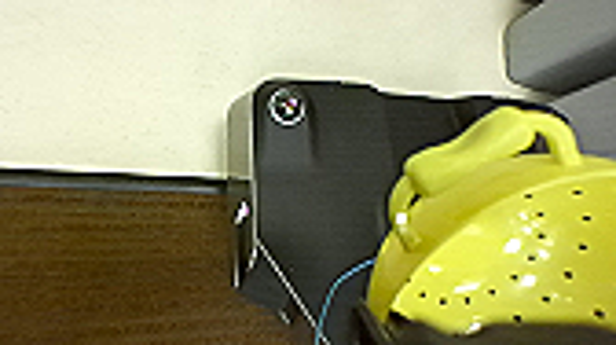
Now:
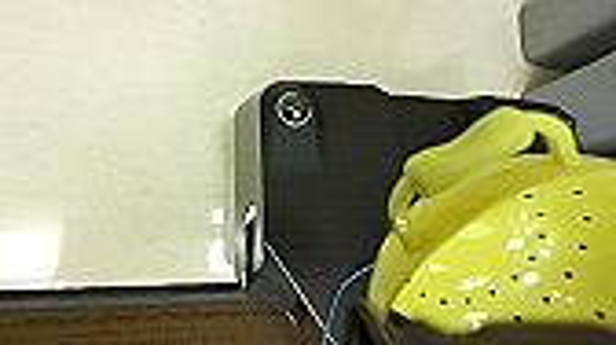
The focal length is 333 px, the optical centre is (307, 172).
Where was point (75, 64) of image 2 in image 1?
out of view
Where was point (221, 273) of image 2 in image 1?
[215, 168]
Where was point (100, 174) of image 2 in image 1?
[98, 69]
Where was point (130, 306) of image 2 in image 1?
[127, 192]
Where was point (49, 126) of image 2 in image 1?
[48, 22]
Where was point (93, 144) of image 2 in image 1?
[91, 42]
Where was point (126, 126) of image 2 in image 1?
[123, 28]
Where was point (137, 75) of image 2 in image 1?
out of view
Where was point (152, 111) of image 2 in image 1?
[148, 16]
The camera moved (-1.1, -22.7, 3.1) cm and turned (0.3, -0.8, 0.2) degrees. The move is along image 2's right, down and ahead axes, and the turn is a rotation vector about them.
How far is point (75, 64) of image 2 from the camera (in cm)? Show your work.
Match in image 1: out of view, so can't triangulate
Depth by eye ≈ 75.5 cm
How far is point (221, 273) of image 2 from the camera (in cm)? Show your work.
Match in image 1: (215, 168)
Lens distortion: small
Without the rotation = (215, 168) rotated by (-0.3, 0.8, -0.2) degrees = (220, 170)
Disparity in y = 170 - 273 = -103 px
Pixels from centre = 170 - 172 = -2 px
Depth = (focal length · move down - pixels from centre · move ahead) / disparity = (333 · (-22.7) - (-2) · 3.1) / (-103) = (-7559.1 - (-6.2)) / (-103) = -7552.9 / (-103) = 73.3 cm
